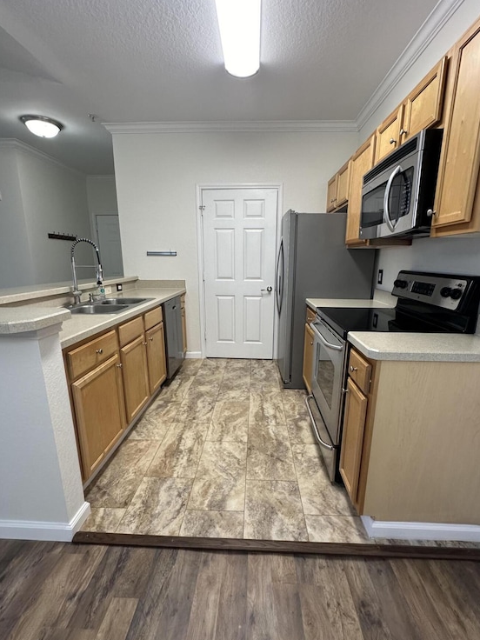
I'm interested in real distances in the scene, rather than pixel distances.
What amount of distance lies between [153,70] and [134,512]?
3.05 metres

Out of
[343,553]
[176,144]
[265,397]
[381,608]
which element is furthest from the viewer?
[176,144]

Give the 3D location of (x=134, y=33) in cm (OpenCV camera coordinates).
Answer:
(-68, -185, 193)

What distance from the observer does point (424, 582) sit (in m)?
1.13

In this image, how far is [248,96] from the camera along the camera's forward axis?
2633 millimetres

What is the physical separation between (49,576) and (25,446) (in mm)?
537

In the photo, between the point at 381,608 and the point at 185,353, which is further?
the point at 185,353

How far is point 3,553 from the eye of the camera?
1267mm

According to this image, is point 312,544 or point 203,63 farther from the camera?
point 203,63

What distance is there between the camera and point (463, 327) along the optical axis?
4.52ft

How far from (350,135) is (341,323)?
260 cm

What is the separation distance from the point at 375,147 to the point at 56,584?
113 inches

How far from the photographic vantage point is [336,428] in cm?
154

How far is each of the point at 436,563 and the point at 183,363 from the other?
116 inches

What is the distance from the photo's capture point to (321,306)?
2.23m

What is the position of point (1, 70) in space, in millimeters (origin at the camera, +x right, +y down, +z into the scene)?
(-1873, -1961, 2359)

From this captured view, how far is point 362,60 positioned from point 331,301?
1789 millimetres

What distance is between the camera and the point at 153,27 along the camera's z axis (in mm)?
1875

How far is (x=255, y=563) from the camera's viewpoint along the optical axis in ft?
3.95

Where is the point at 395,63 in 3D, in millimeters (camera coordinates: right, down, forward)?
(1156, -1895, 2167)

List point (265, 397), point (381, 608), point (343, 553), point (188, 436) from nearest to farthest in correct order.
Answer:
point (381, 608)
point (343, 553)
point (188, 436)
point (265, 397)

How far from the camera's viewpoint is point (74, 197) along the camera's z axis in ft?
16.9

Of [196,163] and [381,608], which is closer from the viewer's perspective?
[381,608]
